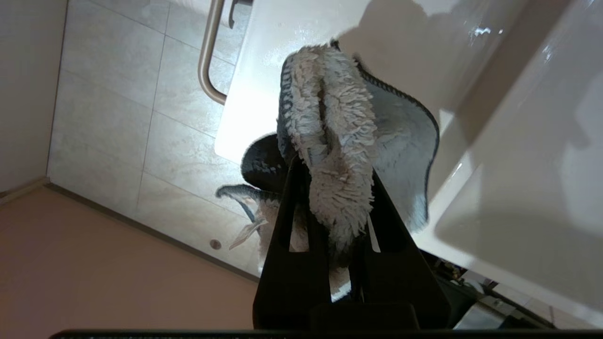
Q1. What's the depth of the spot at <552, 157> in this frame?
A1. about 31.8 cm

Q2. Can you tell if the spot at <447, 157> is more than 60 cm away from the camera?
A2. no

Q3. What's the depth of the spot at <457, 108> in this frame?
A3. about 29.0 cm

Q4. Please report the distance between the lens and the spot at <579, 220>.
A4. about 33.3 cm

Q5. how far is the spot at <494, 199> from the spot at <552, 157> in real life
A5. about 7.2 cm

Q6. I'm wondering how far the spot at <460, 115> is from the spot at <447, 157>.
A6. about 4.5 cm

